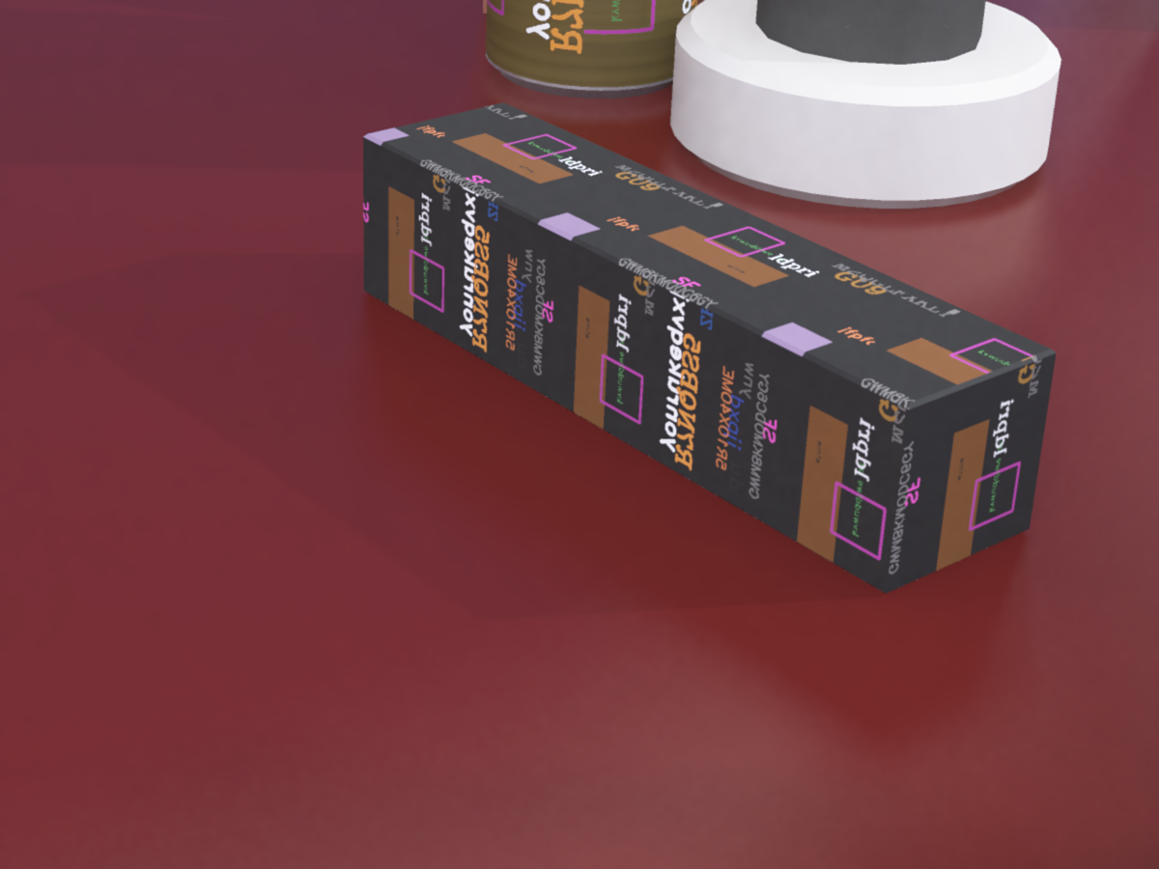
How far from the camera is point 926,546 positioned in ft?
1.437

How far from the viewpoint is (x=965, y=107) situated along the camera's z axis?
23.82 inches

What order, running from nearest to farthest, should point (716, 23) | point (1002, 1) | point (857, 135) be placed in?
point (857, 135) < point (716, 23) < point (1002, 1)

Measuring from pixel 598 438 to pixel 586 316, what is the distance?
2.7cm

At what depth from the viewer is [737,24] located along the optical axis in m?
0.646

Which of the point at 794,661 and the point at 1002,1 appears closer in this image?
the point at 794,661

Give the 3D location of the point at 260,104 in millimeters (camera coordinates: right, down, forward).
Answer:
(-96, -99, 673)

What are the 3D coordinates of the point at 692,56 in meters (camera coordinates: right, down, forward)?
(0.032, -0.106, 0.631)

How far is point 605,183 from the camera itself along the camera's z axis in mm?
511

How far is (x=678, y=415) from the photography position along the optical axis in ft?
1.543

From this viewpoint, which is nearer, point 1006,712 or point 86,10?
point 1006,712

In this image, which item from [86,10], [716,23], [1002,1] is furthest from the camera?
[1002,1]

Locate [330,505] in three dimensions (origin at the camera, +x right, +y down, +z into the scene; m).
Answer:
(-0.051, 0.015, 0.459)

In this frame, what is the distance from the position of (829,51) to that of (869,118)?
3.0cm

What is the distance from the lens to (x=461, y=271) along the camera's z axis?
0.518 meters

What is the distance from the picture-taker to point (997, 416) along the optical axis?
43.7 cm

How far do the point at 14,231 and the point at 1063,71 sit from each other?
347 millimetres

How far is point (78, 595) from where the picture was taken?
424mm

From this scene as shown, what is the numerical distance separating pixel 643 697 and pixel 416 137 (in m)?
0.184

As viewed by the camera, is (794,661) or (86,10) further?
(86,10)

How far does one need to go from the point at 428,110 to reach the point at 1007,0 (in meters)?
0.244

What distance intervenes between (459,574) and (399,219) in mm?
125

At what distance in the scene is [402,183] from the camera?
0.527m
